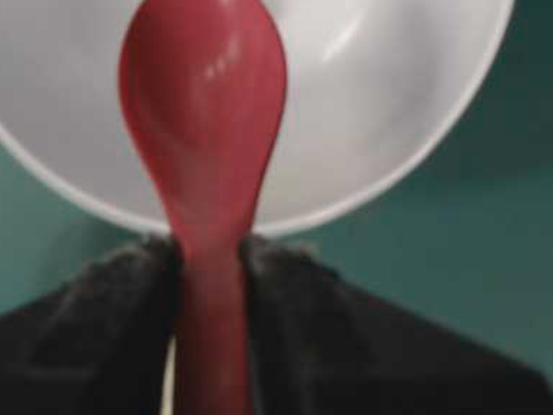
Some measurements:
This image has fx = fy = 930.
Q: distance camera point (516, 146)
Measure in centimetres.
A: 29.5 centimetres
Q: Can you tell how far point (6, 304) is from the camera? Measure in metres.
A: 0.335 metres
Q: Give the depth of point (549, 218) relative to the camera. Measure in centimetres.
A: 29.8 centimetres
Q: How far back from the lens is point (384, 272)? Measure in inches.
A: 12.3 inches
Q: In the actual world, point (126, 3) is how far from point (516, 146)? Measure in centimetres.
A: 12.8 centimetres
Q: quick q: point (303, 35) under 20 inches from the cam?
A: Yep
